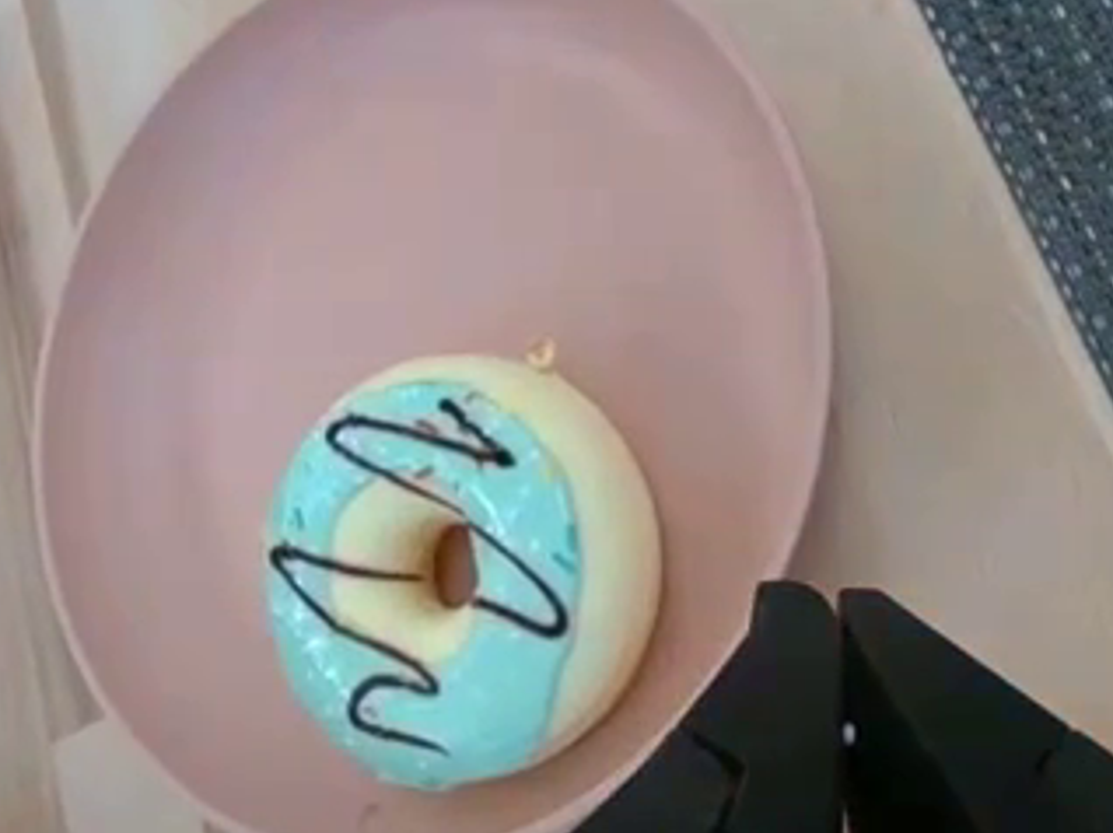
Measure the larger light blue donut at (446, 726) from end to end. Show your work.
Physical size ≈ 7.5 cm
Opposite edges: (423, 383), (423, 785)
Size in the image = 785 − 383 = 402 px
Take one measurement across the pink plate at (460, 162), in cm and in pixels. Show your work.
Physical size ≈ 18.9 cm
Opposite edges: (138, 737), (725, 51)
Size in the image = √((725 − 138)² + (737 − 51)²) = 903 px
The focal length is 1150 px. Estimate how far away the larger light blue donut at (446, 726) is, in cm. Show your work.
Depth = focal length × physical size ÷ size in the image = 1150 × 7.5 ÷ 402 = 21.5 cm
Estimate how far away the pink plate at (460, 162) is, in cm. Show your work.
Depth = focal length × physical size ÷ size in the image = 1150 × 18.9 ÷ 903 = 24.1 cm
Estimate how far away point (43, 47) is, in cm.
32.6
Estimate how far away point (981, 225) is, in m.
0.22
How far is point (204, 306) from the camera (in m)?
0.28
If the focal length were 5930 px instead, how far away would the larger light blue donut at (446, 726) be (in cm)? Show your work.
Depth = focal length × physical size ÷ size in the image = 5930 × 7.5 ÷ 402 = 110.6 cm
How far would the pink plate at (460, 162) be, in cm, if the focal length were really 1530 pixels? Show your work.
Depth = focal length × physical size ÷ size in the image = 1530 × 18.9 ÷ 903 = 32.0 cm
